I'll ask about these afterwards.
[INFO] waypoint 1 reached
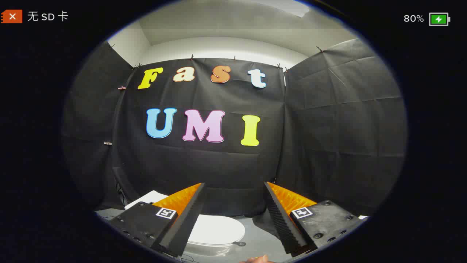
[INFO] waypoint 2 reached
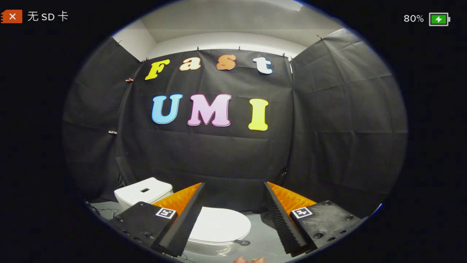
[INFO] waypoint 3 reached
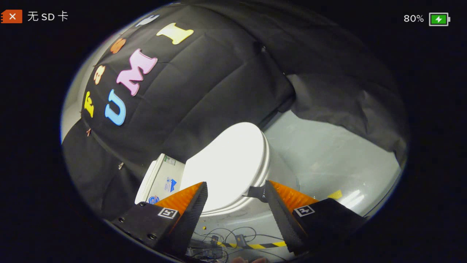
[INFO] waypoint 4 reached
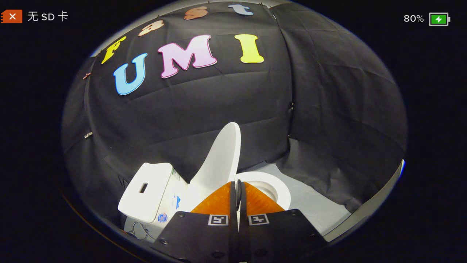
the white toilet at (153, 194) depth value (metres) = 0.29
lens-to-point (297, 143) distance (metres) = 1.01
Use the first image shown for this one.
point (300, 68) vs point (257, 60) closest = point (300, 68)
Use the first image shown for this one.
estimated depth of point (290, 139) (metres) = 1.06
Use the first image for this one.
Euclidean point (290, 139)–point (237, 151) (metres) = 0.52
